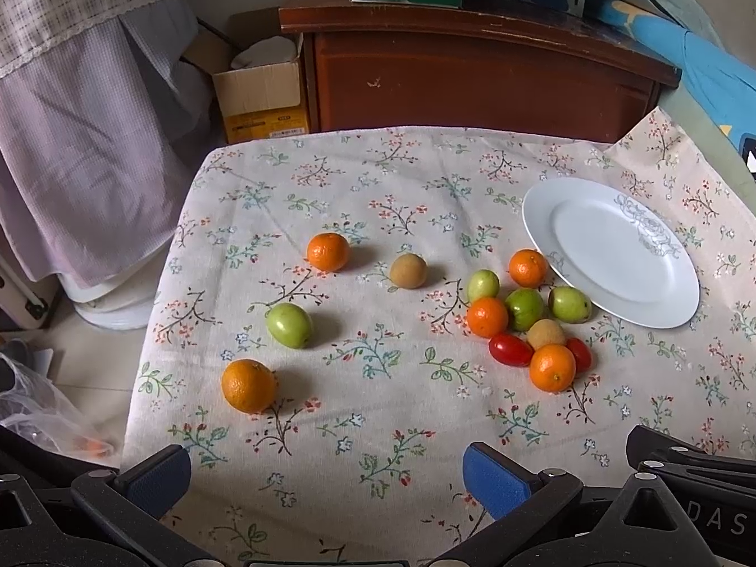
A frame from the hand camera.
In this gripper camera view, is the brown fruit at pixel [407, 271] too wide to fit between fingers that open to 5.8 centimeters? no
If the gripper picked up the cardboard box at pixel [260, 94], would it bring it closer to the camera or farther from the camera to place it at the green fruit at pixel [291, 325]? closer
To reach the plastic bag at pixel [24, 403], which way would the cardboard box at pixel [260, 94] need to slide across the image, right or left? left
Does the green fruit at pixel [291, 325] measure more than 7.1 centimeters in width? no
